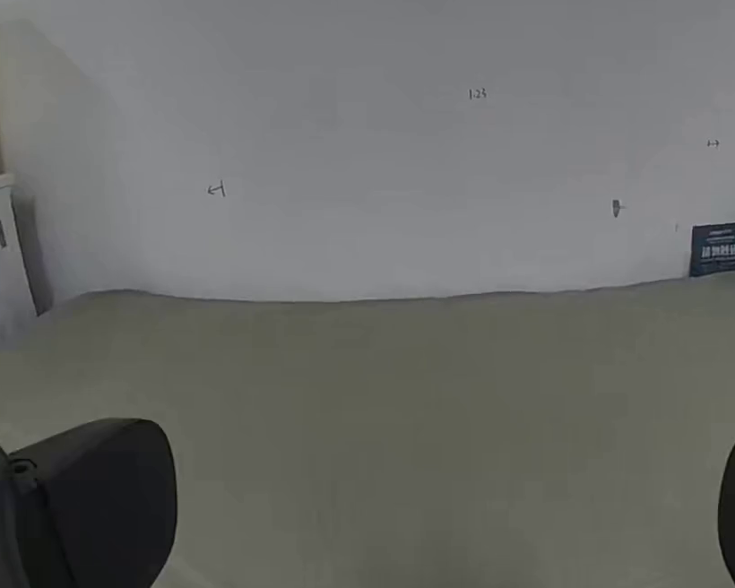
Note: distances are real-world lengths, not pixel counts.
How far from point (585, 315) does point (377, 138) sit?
606 mm

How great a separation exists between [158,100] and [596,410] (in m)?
1.167

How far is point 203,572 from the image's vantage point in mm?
497

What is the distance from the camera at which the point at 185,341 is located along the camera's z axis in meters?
1.027

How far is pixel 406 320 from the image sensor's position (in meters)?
1.082

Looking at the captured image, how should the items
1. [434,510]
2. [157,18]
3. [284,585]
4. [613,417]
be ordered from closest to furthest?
[284,585] → [434,510] → [613,417] → [157,18]

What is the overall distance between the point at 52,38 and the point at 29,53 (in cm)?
10.0

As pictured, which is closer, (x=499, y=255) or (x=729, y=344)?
(x=729, y=344)

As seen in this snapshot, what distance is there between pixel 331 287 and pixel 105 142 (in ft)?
2.332

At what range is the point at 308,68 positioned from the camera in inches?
42.47

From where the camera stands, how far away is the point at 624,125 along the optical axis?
1.038m

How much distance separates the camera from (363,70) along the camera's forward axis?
1.067m

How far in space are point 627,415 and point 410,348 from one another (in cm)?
41.8

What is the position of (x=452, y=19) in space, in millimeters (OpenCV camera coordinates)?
(176, -605, 999)

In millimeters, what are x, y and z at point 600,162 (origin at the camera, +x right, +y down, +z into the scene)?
(546, -300, 1080)

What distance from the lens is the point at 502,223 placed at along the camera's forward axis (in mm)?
1161

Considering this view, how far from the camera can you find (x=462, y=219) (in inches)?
45.98

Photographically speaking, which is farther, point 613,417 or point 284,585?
point 613,417

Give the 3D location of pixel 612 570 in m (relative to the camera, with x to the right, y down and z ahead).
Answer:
(0.232, 0.297, 0.439)

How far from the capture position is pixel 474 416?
733mm

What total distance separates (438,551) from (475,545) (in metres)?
0.040

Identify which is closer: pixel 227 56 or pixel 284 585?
pixel 284 585

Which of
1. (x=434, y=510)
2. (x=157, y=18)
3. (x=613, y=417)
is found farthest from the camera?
(x=157, y=18)
